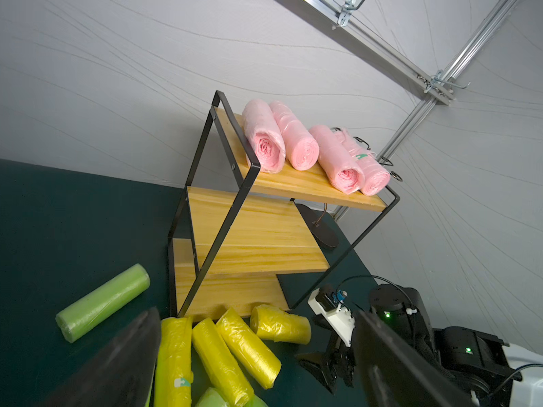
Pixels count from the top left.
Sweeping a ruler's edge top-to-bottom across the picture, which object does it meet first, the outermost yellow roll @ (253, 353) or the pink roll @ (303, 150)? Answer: the pink roll
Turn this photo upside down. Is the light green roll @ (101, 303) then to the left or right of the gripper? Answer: right
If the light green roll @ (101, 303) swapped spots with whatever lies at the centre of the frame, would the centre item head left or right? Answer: left
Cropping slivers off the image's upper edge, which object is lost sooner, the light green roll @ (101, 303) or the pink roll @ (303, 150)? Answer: the pink roll
